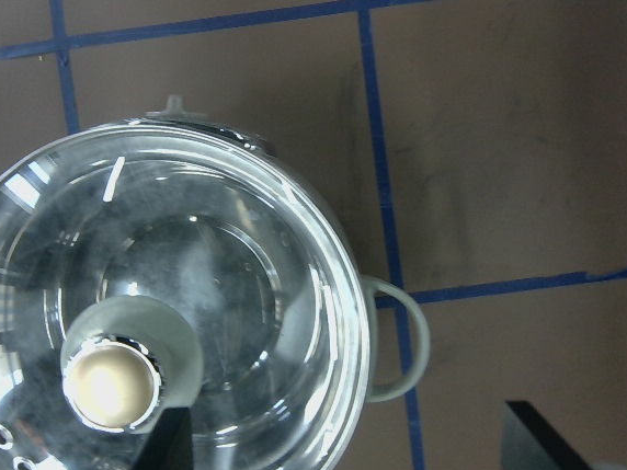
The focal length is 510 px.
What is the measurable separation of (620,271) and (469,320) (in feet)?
0.43

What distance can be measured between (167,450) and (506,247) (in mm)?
358

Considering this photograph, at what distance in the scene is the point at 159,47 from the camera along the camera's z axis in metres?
0.40

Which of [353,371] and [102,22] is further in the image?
[102,22]

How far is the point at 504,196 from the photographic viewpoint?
0.41 meters

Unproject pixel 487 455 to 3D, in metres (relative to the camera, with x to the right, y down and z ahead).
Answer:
(0.146, 0.186, 0.431)

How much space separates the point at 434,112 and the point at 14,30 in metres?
0.34

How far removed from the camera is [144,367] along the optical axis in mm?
227

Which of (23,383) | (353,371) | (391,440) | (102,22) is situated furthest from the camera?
(391,440)

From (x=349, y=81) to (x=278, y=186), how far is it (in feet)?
0.55

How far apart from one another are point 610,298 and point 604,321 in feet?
0.07

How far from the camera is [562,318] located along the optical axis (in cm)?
42.2

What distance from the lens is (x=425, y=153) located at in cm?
40.9

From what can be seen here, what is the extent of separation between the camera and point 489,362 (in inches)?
16.73

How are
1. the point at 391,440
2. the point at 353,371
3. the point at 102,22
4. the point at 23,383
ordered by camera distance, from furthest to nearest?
1. the point at 391,440
2. the point at 102,22
3. the point at 23,383
4. the point at 353,371

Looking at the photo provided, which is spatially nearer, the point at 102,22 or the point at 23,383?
the point at 23,383

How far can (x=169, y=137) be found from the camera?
0.909 feet

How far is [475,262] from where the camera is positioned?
41.8 centimetres

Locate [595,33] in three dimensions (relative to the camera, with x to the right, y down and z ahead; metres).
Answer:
(0.225, -0.161, 0.402)

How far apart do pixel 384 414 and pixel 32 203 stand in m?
0.31

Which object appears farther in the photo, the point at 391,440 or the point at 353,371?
the point at 391,440

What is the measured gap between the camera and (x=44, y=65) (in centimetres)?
40.1

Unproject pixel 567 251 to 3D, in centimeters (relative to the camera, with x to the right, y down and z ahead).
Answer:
(20.8, 1.3, 41.7)
